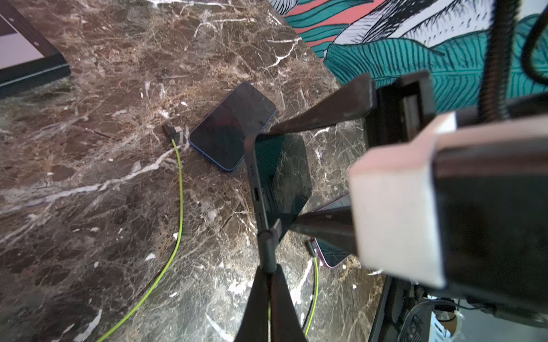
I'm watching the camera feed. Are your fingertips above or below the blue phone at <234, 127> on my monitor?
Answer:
below
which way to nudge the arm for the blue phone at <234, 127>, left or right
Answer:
left
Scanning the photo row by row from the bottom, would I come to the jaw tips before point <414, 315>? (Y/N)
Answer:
N
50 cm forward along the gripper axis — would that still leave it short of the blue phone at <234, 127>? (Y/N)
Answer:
N
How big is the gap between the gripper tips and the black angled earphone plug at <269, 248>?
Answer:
24 mm
